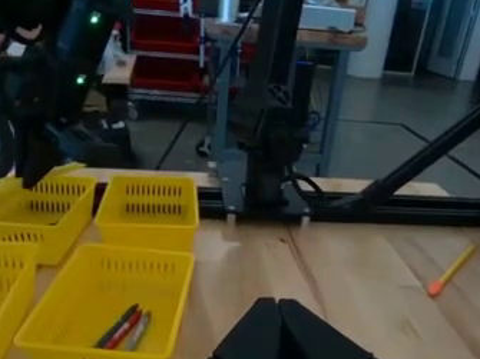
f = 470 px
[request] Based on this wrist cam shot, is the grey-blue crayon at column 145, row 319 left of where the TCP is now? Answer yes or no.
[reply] Yes
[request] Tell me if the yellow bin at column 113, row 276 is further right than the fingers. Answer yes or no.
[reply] No
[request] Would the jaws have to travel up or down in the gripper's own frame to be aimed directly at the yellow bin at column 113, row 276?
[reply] In the gripper's frame, the vertical direction toward the yellow bin at column 113, row 276 is down.
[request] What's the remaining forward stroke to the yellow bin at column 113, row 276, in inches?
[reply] Roughly 13.1 inches ahead of the tips.
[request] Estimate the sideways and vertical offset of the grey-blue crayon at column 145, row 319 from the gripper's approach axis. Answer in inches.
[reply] Go 4.1 inches to the left and 6.4 inches down.
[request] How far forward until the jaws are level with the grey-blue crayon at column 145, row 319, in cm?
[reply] Approx. 29.3 centimeters.
